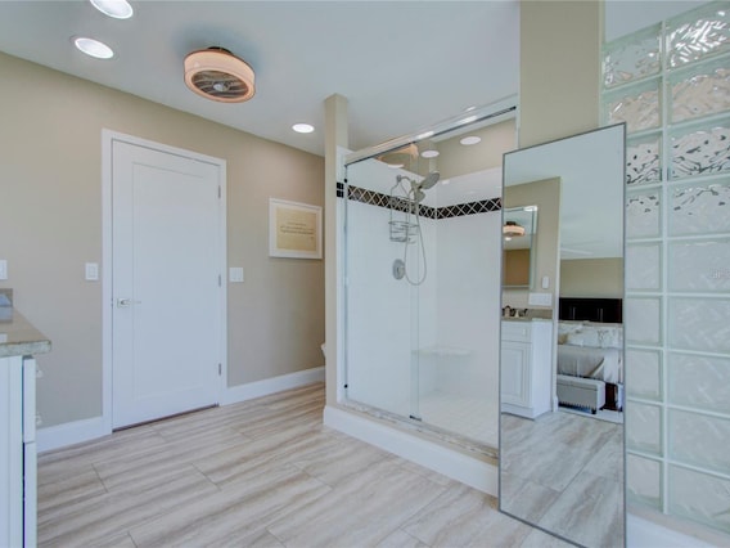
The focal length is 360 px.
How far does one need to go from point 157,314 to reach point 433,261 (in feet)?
8.02

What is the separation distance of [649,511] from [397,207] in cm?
243

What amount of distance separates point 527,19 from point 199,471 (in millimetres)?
2889

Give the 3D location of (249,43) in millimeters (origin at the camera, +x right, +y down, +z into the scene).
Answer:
(-664, -1321, 2046)

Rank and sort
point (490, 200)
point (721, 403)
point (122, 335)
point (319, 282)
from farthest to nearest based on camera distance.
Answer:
point (319, 282), point (490, 200), point (122, 335), point (721, 403)

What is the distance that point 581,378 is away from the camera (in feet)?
5.22

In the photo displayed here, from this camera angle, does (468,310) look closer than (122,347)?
No

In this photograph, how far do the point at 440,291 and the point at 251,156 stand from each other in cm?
220

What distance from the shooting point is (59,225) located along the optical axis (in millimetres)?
2270

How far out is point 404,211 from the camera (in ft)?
10.7

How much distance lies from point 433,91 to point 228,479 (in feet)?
9.31

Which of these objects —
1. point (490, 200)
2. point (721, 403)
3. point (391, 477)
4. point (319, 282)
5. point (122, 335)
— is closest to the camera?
point (721, 403)

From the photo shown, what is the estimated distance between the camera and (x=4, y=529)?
2.99 ft

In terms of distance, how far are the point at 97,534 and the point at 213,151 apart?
8.76ft

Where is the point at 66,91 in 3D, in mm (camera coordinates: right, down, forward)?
(-1974, -1198, 2293)

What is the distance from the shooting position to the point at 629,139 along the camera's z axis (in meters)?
1.58

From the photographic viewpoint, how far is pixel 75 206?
2329 millimetres

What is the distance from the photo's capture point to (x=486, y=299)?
3269 mm

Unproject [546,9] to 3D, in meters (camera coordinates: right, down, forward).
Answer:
(0.82, -1.20, 1.69)

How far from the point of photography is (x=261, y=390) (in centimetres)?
335

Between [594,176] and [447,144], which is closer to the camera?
[594,176]

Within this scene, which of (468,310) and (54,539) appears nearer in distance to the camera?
(54,539)

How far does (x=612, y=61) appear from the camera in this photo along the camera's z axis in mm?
1619
